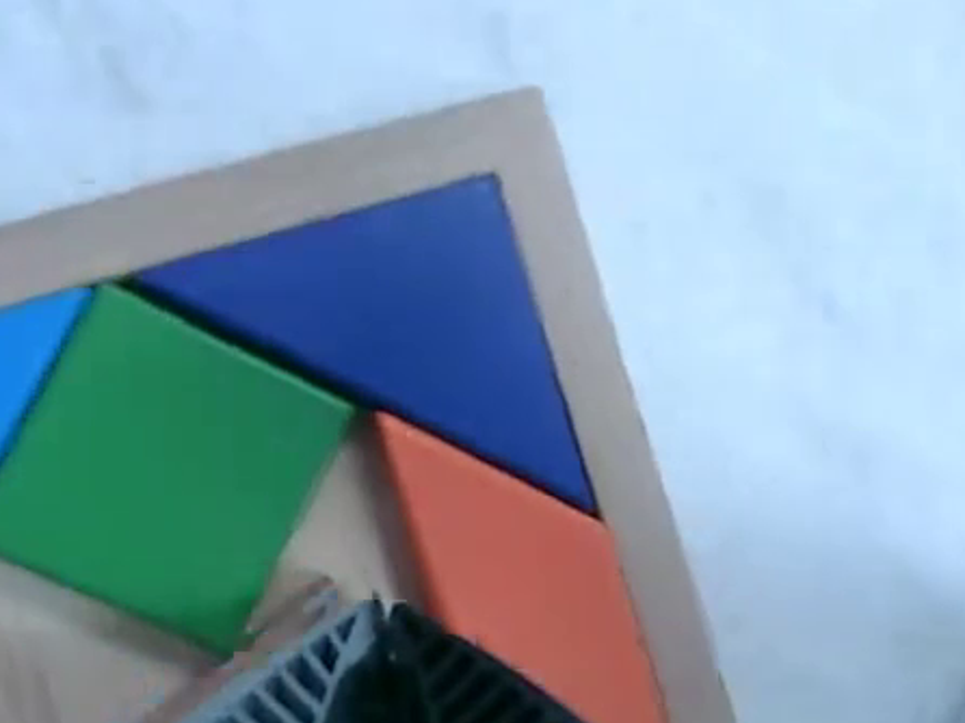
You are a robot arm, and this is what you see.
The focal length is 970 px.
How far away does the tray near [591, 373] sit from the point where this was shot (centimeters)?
13.5 centimeters
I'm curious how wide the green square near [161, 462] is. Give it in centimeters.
3.5 centimeters
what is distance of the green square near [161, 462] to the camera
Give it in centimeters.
12.3 centimeters
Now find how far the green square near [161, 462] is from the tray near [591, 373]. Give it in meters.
0.059 meters
